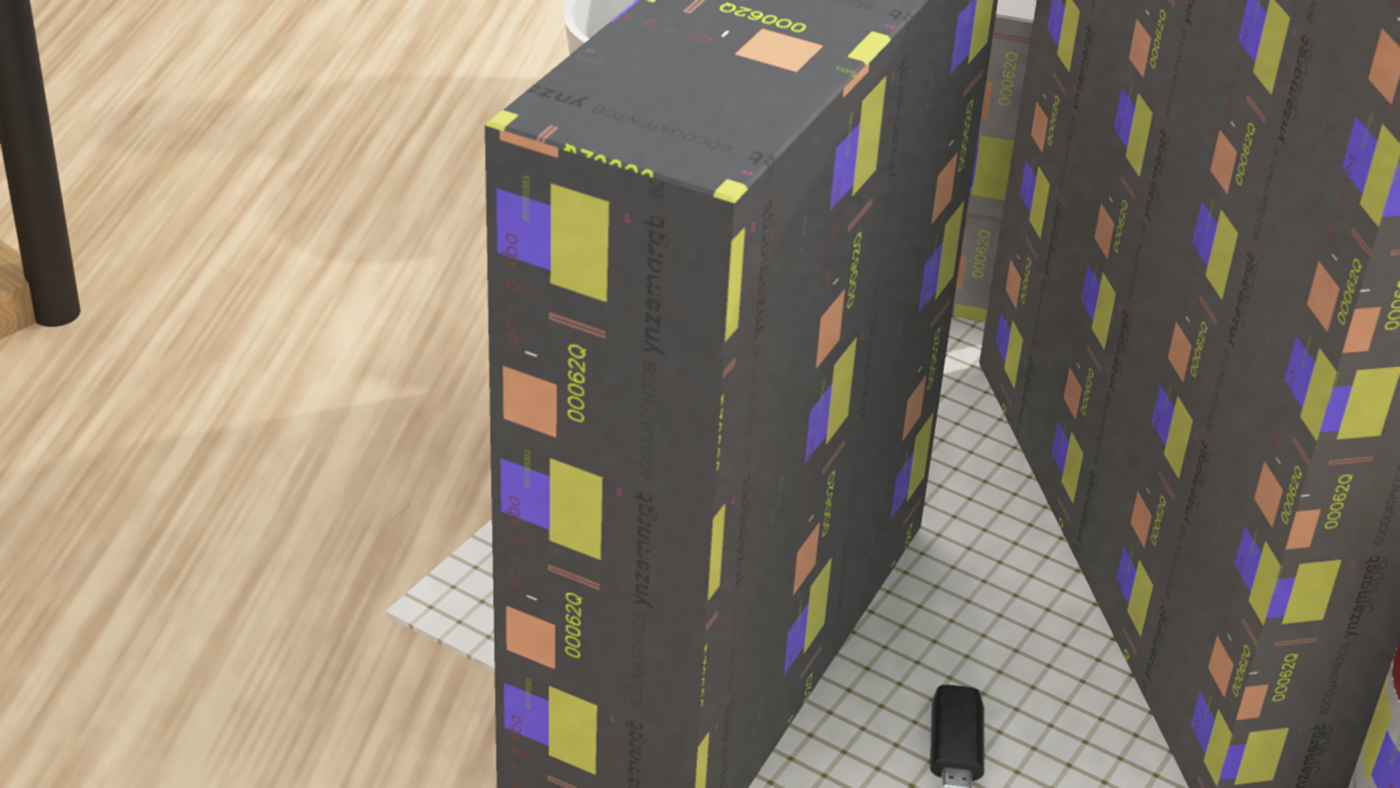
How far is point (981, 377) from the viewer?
0.738 metres

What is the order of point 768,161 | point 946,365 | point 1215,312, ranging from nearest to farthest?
point 768,161, point 1215,312, point 946,365

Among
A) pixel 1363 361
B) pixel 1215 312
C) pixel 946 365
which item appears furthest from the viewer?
pixel 946 365

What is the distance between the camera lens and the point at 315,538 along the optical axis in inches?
25.93

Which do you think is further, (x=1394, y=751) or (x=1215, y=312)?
(x=1215, y=312)

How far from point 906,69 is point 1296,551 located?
0.501ft

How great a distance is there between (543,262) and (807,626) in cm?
16.7

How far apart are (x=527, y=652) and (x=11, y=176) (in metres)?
0.286

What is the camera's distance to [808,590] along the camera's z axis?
0.573 meters

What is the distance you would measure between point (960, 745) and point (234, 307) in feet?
1.046

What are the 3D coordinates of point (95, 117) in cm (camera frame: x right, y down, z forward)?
(-24.5, -11.2, 85.4)

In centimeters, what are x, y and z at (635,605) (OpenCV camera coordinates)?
(-1.6, 5.1, 50.8)

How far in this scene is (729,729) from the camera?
1.791 ft

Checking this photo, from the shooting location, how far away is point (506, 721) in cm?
55.6

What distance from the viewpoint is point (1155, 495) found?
59.5 centimetres

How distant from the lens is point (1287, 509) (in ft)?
1.688

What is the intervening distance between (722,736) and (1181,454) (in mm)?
149

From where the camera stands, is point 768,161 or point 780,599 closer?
point 768,161

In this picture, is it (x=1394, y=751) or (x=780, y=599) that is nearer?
(x=1394, y=751)

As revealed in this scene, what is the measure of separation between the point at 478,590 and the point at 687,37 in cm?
22.3

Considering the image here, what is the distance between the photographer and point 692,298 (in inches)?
17.58

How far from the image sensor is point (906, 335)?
58.2cm

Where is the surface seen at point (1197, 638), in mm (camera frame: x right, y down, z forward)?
(136, 67, 575)
